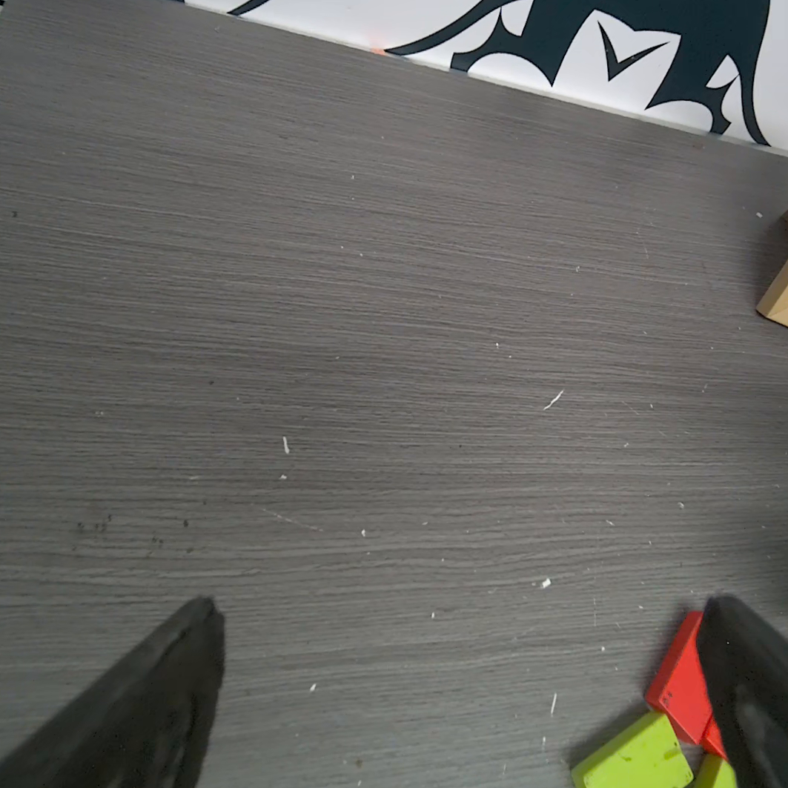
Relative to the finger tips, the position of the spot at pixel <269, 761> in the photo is lower.
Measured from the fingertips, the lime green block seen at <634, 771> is 10 in away.
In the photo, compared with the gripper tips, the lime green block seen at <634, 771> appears lower.
